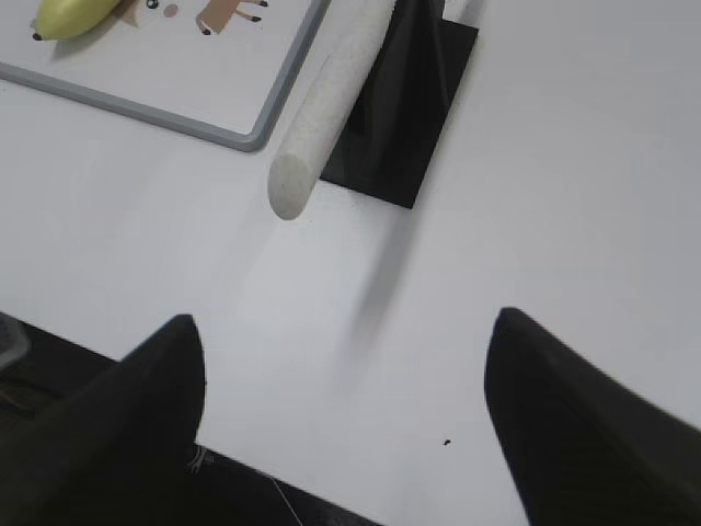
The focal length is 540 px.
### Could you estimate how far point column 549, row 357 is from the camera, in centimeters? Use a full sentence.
The camera is separated from point column 549, row 357 by 9.5 centimeters.

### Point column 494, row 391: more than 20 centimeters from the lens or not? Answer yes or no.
no

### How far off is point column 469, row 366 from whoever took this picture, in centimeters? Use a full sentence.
Seen from the camera, point column 469, row 366 lies at a depth of 32.7 centimeters.

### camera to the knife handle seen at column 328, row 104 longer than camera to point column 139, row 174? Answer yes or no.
no

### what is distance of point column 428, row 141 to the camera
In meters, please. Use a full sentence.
The camera sees point column 428, row 141 at a depth of 0.375 meters.

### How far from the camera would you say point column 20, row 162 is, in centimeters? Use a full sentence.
From where the picture was taken, point column 20, row 162 is about 38.4 centimeters away.

